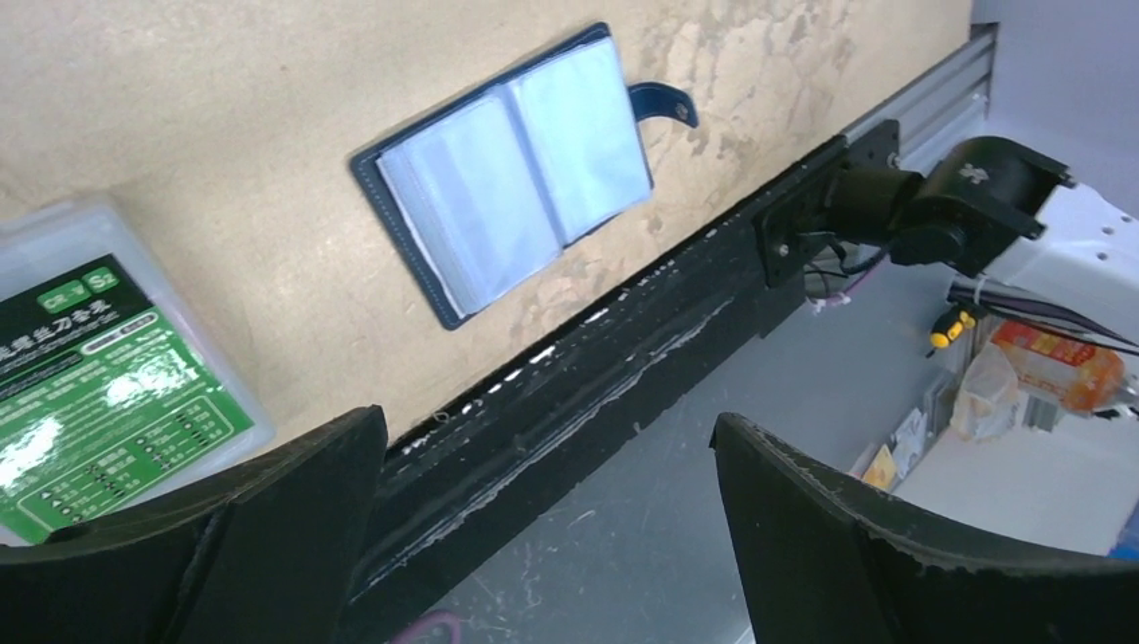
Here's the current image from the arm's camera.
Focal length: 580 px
the card holder seen at (492, 184) width, estimated (cm)	10
the card holder seen at (492, 184) distance from lens (cm)	29
